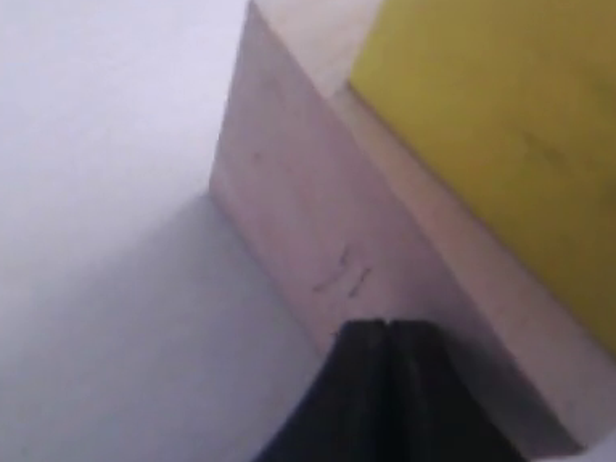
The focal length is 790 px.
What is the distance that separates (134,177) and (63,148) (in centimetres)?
1.6

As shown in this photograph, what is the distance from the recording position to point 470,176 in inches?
3.94

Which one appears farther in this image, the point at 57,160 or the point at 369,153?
the point at 57,160

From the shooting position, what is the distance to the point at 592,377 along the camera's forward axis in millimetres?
102

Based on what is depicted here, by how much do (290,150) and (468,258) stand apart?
0.038m

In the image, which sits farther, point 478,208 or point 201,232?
point 201,232

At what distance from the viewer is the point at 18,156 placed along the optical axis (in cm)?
17.8

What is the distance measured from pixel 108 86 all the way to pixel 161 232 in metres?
0.037

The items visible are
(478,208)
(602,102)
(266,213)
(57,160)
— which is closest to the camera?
(602,102)

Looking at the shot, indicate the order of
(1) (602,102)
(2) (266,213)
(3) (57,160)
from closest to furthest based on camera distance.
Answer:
(1) (602,102) → (2) (266,213) → (3) (57,160)

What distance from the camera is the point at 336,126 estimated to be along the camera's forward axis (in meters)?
0.109

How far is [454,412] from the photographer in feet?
0.293

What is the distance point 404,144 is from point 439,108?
0.012 meters

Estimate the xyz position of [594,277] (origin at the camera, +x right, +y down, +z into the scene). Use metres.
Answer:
(0.035, 0.006, 0.095)

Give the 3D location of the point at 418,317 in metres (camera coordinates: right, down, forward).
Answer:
(0.017, 0.013, 0.121)

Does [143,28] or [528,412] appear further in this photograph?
[143,28]

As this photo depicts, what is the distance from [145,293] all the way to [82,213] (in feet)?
0.073

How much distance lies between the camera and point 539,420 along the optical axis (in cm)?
10.4

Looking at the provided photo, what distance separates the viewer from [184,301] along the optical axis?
17.6 centimetres

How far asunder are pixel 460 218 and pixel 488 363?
0.067 ft

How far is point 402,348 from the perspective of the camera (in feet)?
0.345

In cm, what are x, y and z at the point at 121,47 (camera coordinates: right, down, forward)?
(-4.4, -4.4, 19.1)

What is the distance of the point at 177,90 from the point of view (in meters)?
0.191
